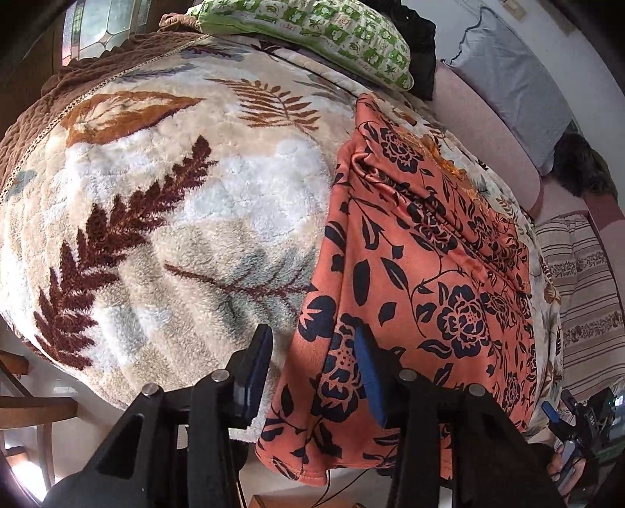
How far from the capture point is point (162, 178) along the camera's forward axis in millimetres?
142

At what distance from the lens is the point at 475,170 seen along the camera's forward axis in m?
0.53

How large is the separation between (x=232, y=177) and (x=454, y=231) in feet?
0.81

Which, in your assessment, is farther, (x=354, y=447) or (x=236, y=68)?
(x=236, y=68)

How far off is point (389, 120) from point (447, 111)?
353 millimetres

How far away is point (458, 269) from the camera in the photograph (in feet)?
0.68

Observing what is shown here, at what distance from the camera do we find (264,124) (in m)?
0.21

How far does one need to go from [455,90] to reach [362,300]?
0.75m

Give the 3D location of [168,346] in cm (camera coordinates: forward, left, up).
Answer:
(11.2, 8.0, -4.3)

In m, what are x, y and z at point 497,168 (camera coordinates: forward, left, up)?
(0.581, -0.637, 0.344)

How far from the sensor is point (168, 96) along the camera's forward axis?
17.7cm

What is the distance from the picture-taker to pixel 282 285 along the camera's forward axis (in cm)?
15.0

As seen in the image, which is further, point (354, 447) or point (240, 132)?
point (240, 132)

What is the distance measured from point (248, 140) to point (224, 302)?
0.14 meters

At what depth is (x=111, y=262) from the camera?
0.11 meters

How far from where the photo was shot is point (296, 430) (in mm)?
118

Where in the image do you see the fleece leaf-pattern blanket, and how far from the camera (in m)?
(175, 203), 0.140 m
